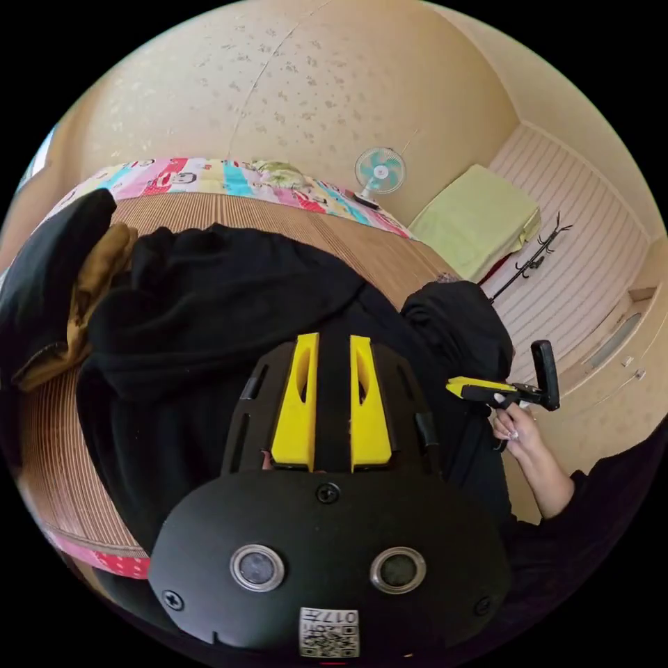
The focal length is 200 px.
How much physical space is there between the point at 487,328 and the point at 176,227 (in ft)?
2.96

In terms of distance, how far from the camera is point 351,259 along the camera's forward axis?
567 mm

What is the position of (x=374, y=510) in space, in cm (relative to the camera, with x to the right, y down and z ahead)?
(1.0, 4.7, 4.2)

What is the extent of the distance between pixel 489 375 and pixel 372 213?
1221mm

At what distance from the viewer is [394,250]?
2.688 ft

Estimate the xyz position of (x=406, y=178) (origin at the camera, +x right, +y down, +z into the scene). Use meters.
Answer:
(0.660, -1.538, 1.409)

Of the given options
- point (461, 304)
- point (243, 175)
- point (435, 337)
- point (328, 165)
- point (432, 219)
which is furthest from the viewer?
point (432, 219)

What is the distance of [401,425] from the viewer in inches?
2.82

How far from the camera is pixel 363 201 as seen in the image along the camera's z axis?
4.099 feet

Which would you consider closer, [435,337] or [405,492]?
[405,492]

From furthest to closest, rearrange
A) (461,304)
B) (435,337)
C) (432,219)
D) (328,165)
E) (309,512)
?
(432,219) > (328,165) > (461,304) > (435,337) > (309,512)

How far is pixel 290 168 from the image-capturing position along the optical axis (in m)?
0.90

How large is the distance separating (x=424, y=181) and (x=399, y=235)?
46.84 inches

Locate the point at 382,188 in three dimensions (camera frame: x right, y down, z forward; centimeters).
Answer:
(34.0, -114.5, 118.7)

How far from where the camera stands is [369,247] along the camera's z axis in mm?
703

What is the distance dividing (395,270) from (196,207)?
69.2cm

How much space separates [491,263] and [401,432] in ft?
7.58

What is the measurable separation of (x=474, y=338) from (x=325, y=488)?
0.54m

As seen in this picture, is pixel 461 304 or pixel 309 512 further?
pixel 461 304

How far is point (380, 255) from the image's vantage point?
0.69 metres

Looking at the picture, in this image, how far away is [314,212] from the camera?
0.72 metres

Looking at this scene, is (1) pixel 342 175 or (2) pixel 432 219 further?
(2) pixel 432 219

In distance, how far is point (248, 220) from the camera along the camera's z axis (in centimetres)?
46.3
